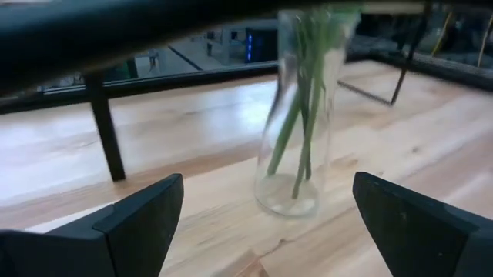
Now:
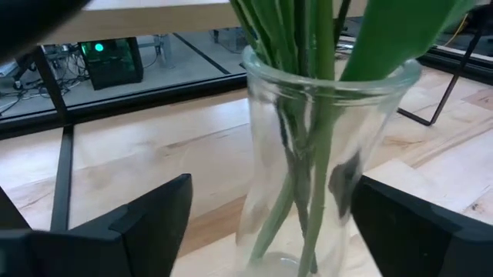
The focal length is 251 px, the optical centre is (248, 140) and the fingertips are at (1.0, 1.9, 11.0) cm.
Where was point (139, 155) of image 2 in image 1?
[162, 118]
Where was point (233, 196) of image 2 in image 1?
[228, 146]
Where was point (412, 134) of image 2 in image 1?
[376, 109]
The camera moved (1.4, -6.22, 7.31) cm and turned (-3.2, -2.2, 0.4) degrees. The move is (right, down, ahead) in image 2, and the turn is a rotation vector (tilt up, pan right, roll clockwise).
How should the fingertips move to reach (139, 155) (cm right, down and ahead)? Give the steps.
Match in image 1: (162, 118)
Lens distortion: small
With the camera's turn undone = (162, 118) rotated by (3.2, 2.2, -0.4) degrees = (172, 105)
Shift in y = 105 - 155 = -50 px
Pixels from centre = 105 - 140 = -35 px
Depth = (focal length · move down - pixels from centre · move ahead) / shift = (251 · (-6.22) - (-35) · 7.31) / (-50) = (-1561.22 - (-255.85)) / (-50) = -1305.37 / (-50) = 26.1 cm
Right of the camera = (x - centre x) · depth / focal length = (139 - 248) · 26.1 / 251 = -11.3 cm
Down from the camera = (y - centre y) · depth / focal length = (155 - 140) · 26.1 / 251 = 1.6 cm
Offset = (right, down, depth) - fingertips = (-11.3, 1.6, 26.1) - (1.0, 1.9, 11.0) = (-12.3, -0.3, 15.1) cm
Between the fingers? no
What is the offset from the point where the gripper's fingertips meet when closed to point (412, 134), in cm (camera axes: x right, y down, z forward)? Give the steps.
Match in image 1: (376, 109)
Lens distortion: small
With the camera's turn undone = (376, 109) rotated by (3.2, 2.2, -0.4) degrees = (389, 93)
Shift in y = 93 - 134 = -41 px
Pixels from centre = 93 - 140 = -47 px
Depth = (focal length · move down - pixels from centre · move ahead) / shift = (251 · (-6.22) - (-47) · 7.31) / (-41) = (-1561.22 - (-343.57)) / (-41) = -1217.65 / (-41) = 29.7 cm
Right of the camera ≈ 19.7 cm
Down from the camera ≈ -0.8 cm
Offset = (right, down, depth) - fingertips = (19.7, -0.8, 29.7) - (1.0, 1.9, 11.0) = (18.7, -2.7, 18.7) cm
Between the fingers? no
